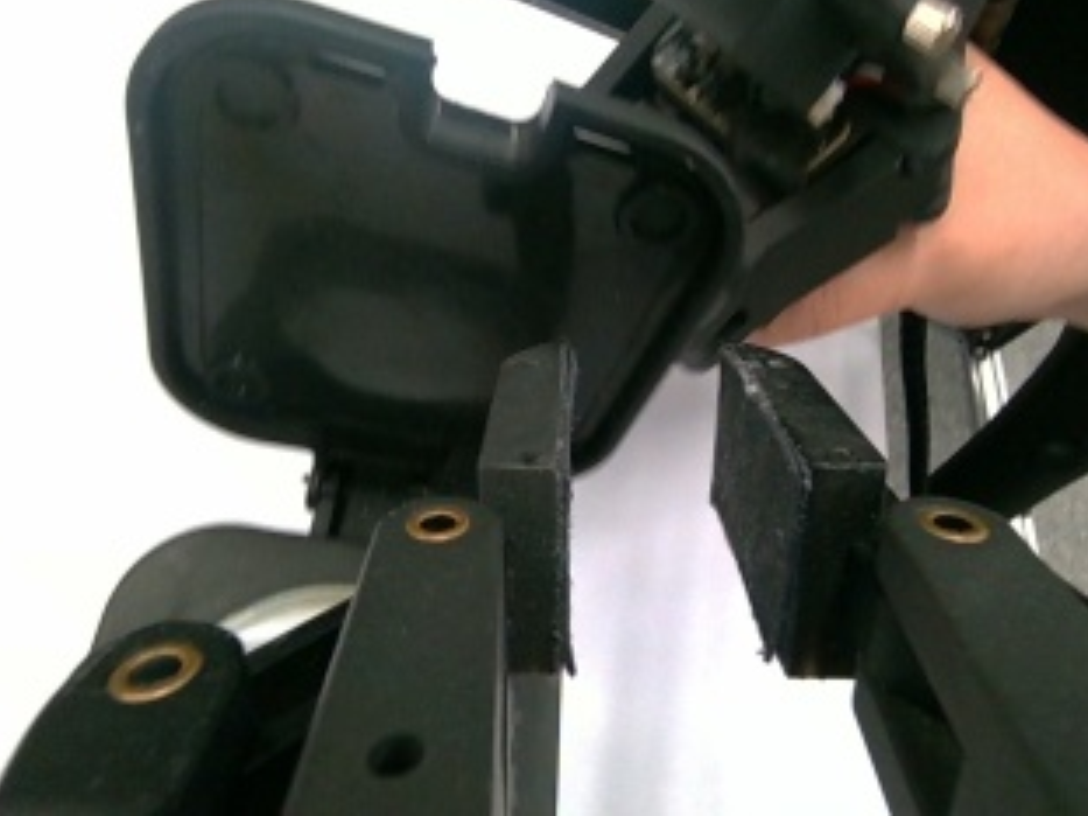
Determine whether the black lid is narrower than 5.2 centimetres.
Nope

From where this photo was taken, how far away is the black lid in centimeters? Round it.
About 10 centimetres

